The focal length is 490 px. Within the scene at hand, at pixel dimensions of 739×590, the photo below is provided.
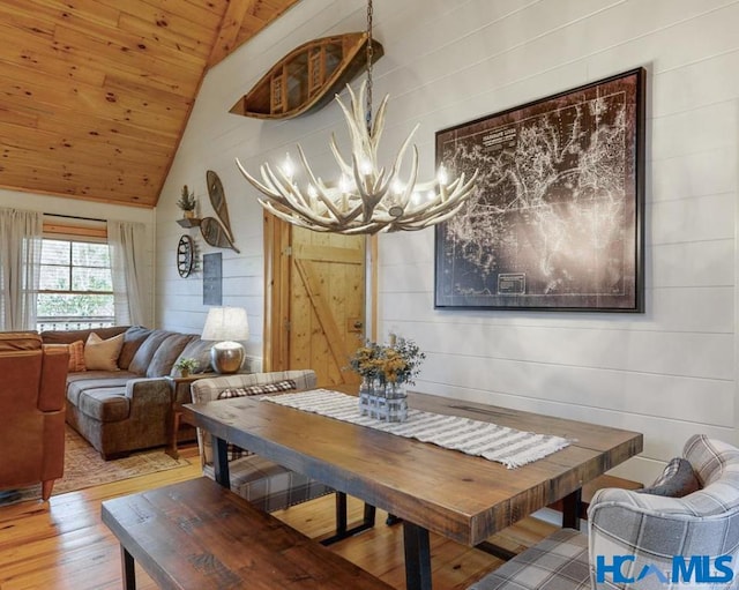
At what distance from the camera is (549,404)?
8.01 feet

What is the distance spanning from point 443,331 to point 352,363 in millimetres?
1099

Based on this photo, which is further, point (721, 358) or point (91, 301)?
point (91, 301)

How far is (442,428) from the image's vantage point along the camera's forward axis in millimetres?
1879

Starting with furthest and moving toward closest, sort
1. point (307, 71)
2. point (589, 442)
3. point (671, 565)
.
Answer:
1. point (307, 71)
2. point (589, 442)
3. point (671, 565)

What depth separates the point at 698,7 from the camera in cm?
200

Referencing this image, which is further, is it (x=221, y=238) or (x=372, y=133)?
(x=221, y=238)

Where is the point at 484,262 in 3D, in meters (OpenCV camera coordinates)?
(0.63, -0.18, 2.71)

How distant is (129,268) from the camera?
20.6 ft

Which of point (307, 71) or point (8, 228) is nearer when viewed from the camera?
point (307, 71)

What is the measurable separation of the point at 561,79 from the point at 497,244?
860mm

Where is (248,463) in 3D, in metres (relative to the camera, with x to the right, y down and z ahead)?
(-0.60, 0.83, 2.43)

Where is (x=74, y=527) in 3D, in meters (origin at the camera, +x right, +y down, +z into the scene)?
(-1.62, 1.27, 2.69)

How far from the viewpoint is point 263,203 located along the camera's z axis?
7.39 ft

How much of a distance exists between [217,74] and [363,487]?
501cm

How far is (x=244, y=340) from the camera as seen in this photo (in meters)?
4.14

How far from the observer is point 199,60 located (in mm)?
5203

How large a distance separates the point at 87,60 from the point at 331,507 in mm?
4679

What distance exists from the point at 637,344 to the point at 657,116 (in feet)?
3.23

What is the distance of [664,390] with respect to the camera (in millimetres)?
2066

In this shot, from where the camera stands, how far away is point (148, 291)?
6.48 metres

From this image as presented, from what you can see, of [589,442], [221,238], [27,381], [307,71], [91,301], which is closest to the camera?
[589,442]

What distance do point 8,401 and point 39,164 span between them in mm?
3631
